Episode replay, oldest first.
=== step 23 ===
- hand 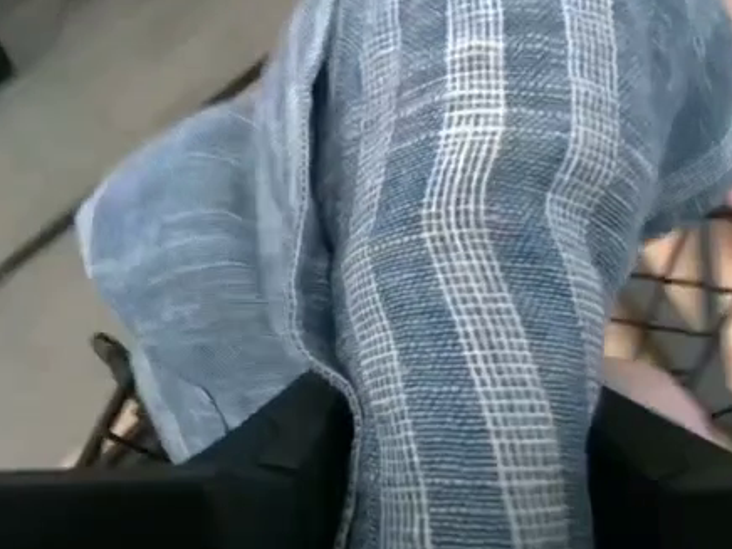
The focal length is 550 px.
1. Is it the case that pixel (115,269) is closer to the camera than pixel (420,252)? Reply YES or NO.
NO.
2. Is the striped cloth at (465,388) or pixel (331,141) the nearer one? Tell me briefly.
Pretty sure it's the striped cloth at (465,388).
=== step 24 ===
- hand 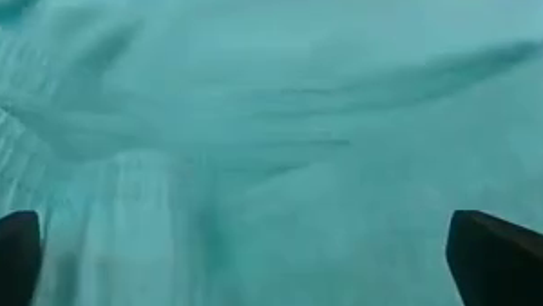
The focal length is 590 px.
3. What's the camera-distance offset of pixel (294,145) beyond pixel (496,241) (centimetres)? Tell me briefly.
Something like 8.3 cm.
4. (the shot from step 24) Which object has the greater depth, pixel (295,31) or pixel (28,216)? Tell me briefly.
My answer is pixel (295,31).
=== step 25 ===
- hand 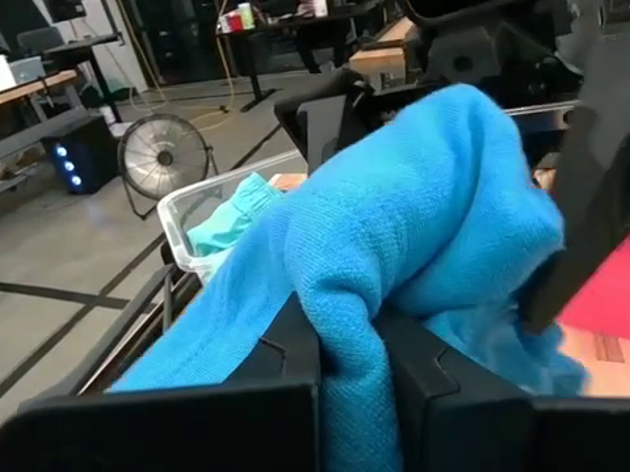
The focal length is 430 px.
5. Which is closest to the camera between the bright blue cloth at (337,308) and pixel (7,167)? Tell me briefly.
The bright blue cloth at (337,308), I think.
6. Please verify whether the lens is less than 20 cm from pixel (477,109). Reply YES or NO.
YES.
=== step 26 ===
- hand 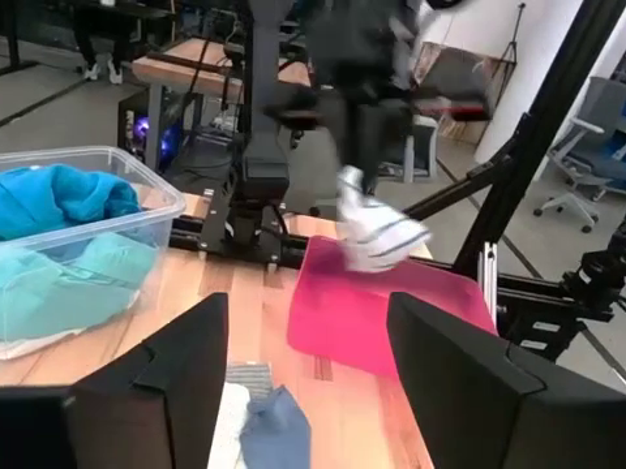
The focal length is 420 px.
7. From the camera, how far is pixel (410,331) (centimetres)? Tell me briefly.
It's roughly 9.4 cm from the lens.
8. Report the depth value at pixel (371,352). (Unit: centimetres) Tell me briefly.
About 50.8 cm from the camera.
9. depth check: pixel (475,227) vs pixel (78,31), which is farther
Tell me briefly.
I'd go with pixel (78,31).
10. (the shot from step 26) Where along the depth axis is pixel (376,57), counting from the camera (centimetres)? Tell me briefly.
Its depth is about 32.6 cm.
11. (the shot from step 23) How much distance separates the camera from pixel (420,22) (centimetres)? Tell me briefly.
Depth: 8.6 cm.
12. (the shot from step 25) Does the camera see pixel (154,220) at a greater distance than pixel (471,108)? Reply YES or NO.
YES.
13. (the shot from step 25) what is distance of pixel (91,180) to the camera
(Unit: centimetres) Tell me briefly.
Close to 327.4 cm.
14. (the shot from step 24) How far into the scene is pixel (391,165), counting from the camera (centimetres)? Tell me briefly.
About 17.6 cm.
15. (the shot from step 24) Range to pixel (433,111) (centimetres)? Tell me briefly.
Approximately 18.5 cm.
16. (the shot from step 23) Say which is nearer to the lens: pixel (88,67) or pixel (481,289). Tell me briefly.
Pixel (481,289) is in front.
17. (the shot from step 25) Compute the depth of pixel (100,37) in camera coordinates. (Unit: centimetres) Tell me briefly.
Maybe 375.2 cm.
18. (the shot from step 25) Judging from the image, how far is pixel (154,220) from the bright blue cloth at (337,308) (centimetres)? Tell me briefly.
Around 283.3 cm, point to point.
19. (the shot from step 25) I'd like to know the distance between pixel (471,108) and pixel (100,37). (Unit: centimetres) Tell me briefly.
Looks like 448.6 cm.
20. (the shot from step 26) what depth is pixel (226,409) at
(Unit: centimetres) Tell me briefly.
Its depth is about 39.3 cm.
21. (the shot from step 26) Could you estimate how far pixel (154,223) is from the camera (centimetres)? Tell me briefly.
Its depth is about 43.4 cm.
